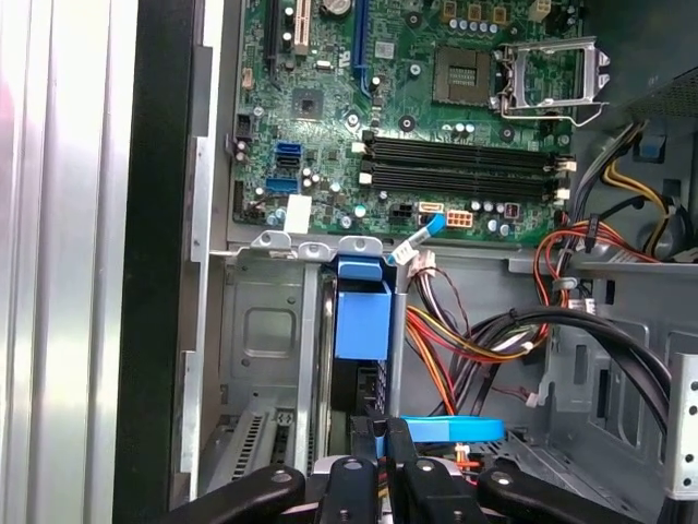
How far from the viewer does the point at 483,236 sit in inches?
12.40

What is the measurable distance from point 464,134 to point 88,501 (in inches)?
15.17

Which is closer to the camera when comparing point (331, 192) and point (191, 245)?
point (191, 245)

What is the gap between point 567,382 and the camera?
0.28 metres

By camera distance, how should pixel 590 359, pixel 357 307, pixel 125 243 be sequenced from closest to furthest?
pixel 125 243
pixel 357 307
pixel 590 359

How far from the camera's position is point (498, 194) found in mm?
308

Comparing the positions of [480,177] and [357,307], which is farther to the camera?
[480,177]

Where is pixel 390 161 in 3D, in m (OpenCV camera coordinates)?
(0.029, -0.075, 0.303)

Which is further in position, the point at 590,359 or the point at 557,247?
the point at 557,247

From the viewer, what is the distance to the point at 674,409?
177 millimetres

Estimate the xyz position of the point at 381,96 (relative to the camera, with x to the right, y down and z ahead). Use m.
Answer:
(0.023, -0.122, 0.306)

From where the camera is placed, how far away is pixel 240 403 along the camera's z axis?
12.45 inches

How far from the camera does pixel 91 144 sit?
30.9cm

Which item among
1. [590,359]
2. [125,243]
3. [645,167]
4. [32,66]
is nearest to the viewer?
[125,243]

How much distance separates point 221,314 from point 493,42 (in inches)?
11.01

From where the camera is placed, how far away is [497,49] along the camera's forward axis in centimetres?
31.0

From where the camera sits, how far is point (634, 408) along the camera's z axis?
28.9 centimetres

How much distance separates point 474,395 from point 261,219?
0.21 metres

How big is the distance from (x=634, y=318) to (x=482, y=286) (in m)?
0.10

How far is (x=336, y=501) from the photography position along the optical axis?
0.302 ft

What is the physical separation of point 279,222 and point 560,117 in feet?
0.69

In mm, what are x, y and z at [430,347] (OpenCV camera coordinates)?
(49, 49, 263)

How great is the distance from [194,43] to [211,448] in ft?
0.70
